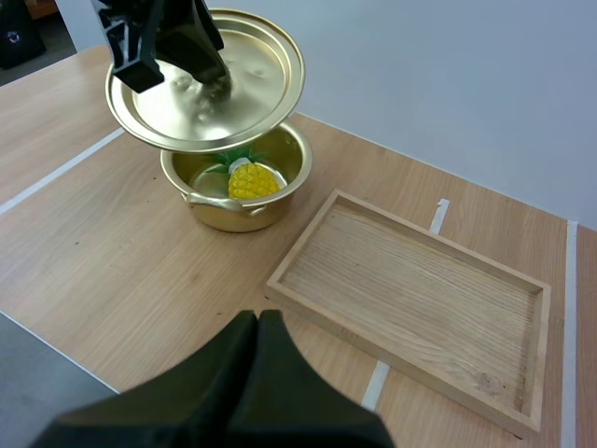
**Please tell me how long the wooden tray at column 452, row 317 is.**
10.2 inches

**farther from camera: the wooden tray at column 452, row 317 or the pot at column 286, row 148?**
The pot

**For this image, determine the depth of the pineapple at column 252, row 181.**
15.4 inches

